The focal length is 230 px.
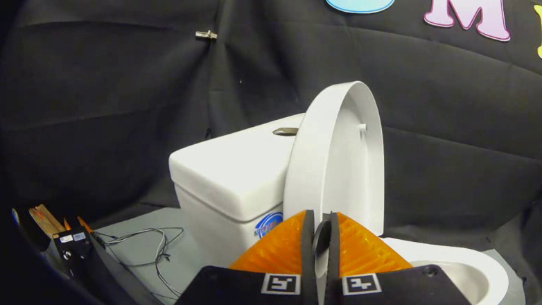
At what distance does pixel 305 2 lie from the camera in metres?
0.658

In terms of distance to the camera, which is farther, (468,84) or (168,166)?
(168,166)

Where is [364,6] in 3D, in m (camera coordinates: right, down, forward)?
(0.291, -0.565, 0.567)

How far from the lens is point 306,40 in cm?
69.3

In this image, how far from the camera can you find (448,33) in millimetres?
457

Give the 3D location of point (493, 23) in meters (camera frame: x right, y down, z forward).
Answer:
(0.712, -0.480, 0.349)

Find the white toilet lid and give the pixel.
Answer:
(339,158)

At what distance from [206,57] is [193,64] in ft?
0.259

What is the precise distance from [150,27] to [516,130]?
1390 millimetres

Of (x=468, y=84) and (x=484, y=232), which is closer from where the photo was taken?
(x=468, y=84)

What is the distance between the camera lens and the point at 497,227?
1.809ft

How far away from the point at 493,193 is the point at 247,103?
1.074 m

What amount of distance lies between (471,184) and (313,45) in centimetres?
81.2

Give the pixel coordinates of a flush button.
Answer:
(285,131)

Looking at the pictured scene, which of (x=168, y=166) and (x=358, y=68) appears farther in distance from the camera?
(x=168, y=166)

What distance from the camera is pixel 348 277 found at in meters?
0.072

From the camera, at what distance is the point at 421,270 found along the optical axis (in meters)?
0.064

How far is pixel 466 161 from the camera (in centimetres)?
55.5

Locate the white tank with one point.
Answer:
(234, 172)

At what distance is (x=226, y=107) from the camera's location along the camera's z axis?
942 millimetres
